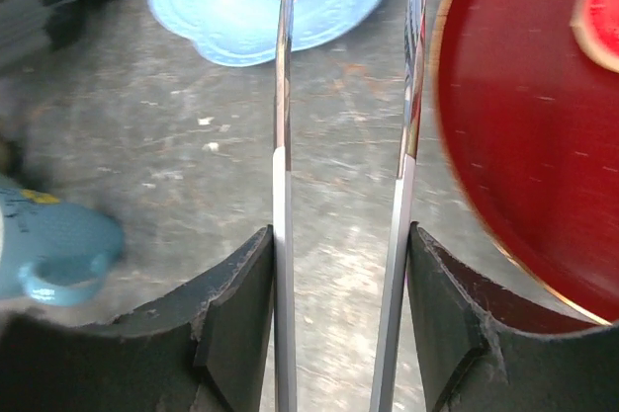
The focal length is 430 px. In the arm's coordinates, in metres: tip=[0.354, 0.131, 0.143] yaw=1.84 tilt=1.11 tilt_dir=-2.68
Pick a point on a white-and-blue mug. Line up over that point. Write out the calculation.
White-and-blue mug: pixel (24, 243)
Where the gripper would land: (419, 250)
Offset right in the picture: about -0.252 m
Offset up in the picture: about 0.004 m
Picture right, in the arm's axes = (cos(yaw), sin(yaw)) = (cos(1.84), sin(1.84)) = (-0.266, 0.964)
Picture up, in the arm's axes = (-sin(yaw), cos(yaw)) = (-0.964, -0.266)
Move = offset right * picture right + offset up * picture up = -0.252 * (-0.266, 0.964) + 0.004 * (-0.964, -0.266) = (0.063, -0.244) m
Target = tip + move = (0.354, 0.131) + (0.063, -0.244) = (0.417, -0.113) m
Length of the move = sqrt(0.063^2 + (-0.244)^2) = 0.252 m
Already lined up (within 0.02 m)? 0.252 >= 0.02, so no
